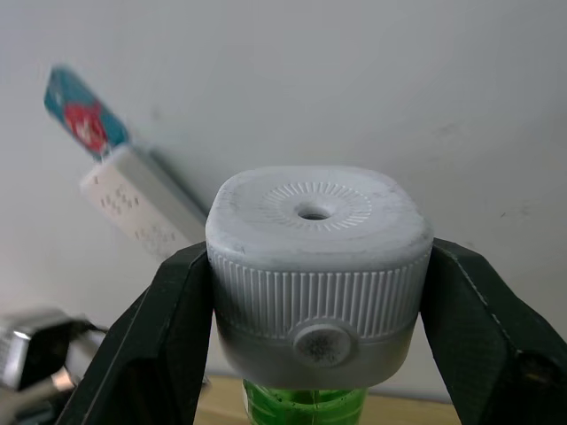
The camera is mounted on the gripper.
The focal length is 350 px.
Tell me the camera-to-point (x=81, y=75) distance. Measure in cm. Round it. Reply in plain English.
I'd say 27 centimetres.
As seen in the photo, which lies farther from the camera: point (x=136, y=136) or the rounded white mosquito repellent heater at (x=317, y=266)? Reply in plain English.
Point (x=136, y=136) is the more distant one.
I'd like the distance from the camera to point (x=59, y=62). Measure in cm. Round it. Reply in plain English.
Depth: 27 centimetres.
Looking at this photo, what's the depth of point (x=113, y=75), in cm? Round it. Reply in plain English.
Its depth is about 26 centimetres.
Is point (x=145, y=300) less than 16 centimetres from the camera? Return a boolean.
true
